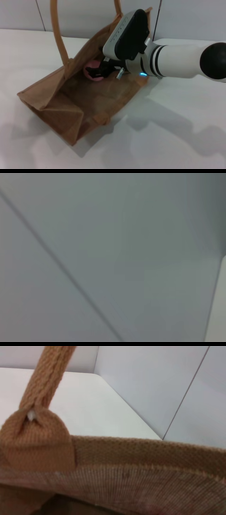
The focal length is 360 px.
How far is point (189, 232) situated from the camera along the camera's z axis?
0.751m

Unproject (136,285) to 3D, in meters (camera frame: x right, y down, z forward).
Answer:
(0.037, 0.045, 0.569)

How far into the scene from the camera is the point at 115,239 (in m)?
0.548

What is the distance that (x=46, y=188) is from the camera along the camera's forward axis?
452 millimetres

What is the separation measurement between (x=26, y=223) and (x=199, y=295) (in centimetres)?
43.1

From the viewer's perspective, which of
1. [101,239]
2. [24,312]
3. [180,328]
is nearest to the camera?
[24,312]

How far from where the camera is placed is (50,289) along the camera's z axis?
0.429 metres

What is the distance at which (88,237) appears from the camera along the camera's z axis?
49.9 cm

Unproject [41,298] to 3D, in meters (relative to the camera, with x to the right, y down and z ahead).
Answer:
(-0.083, 0.048, 0.415)

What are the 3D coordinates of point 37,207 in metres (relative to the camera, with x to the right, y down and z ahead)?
(-0.092, -0.061, 0.435)

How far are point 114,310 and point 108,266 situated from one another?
6.4 cm

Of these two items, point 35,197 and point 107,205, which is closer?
point 35,197

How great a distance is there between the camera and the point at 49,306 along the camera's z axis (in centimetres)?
42.3

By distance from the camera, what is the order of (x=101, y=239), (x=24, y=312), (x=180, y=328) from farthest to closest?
(x=180, y=328), (x=101, y=239), (x=24, y=312)

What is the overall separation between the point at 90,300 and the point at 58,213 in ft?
0.404

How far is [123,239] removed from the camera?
56.2 centimetres

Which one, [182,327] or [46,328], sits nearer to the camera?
[46,328]

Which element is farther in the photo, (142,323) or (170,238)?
(170,238)

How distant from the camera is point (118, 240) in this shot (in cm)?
55.4

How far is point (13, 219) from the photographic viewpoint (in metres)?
0.404

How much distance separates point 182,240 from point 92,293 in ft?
0.977

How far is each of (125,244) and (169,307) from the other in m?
0.149

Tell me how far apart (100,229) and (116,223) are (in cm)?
4.4
